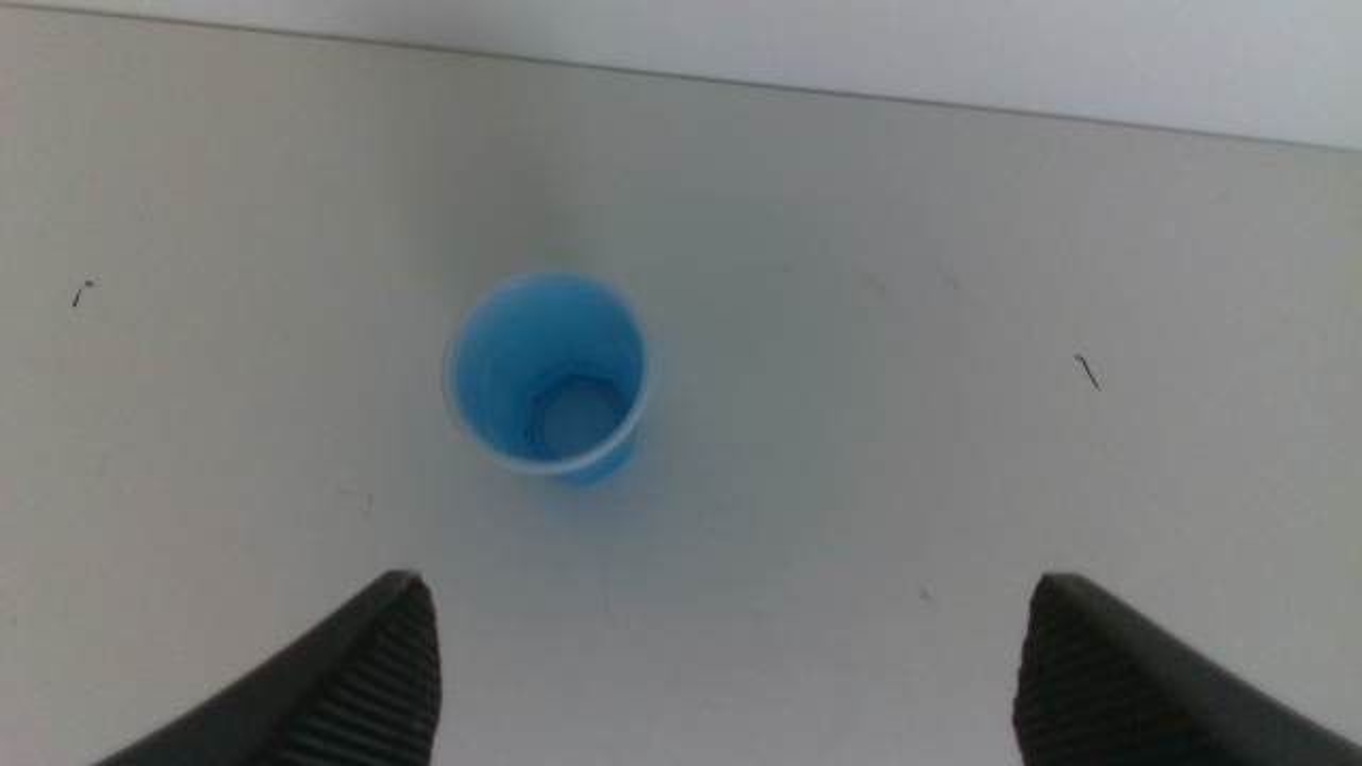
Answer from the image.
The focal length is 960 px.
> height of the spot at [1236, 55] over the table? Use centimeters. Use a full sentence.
Relative to the table, the height of the spot at [1236, 55] is 6.0cm.
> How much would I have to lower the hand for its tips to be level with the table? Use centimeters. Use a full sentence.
To bring its tips level with the table, the hand must descend 27.3cm.
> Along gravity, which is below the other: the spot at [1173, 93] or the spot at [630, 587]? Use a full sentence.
The one that's lower is the spot at [630, 587].
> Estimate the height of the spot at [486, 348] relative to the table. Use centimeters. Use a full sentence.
The spot at [486, 348] is 6.0cm above the table.
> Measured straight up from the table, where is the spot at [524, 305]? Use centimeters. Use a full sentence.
Measured up from the table, the spot at [524, 305] is at 6.6cm.
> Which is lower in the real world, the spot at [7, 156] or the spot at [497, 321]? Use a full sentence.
The one that's lower is the spot at [7, 156].
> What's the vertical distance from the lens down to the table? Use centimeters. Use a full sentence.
The camera is 39.5cm above the table.
